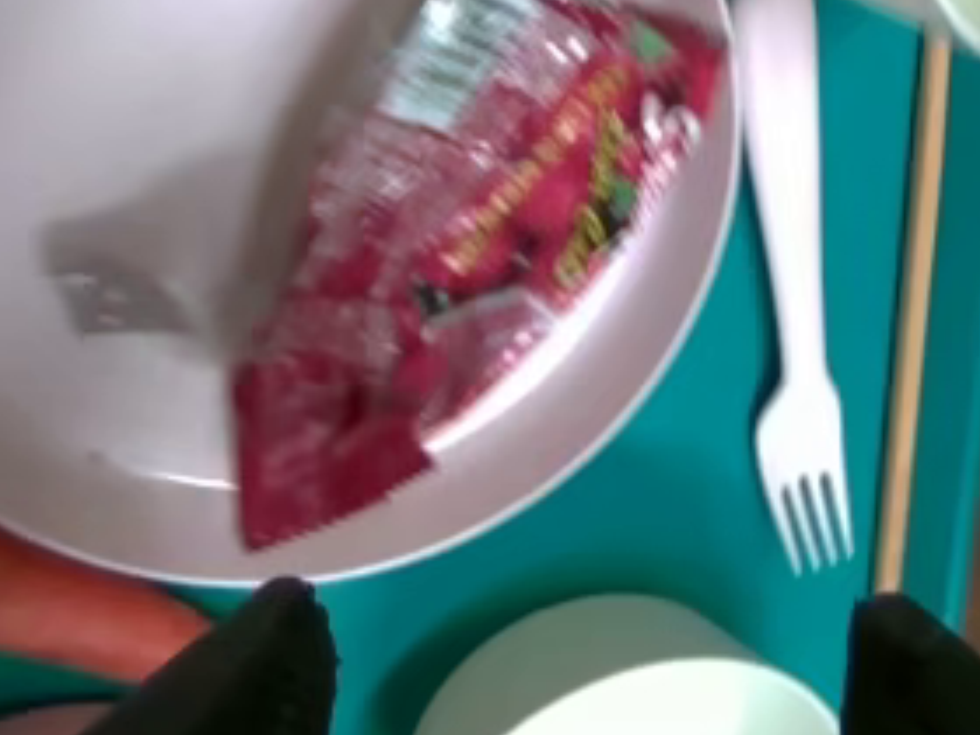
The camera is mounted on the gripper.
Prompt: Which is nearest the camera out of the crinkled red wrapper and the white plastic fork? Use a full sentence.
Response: Checking the crinkled red wrapper against the white plastic fork, the one with less depth is the crinkled red wrapper.

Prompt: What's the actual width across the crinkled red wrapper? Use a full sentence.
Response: The width across the crinkled red wrapper works out to 2.3 inches.

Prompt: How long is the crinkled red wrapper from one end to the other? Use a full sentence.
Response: Along its longest axis, the crinkled red wrapper measures 5.3 inches.

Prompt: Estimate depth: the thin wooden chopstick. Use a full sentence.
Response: Looking through the camera, the thin wooden chopstick is about 11.5 inches away.

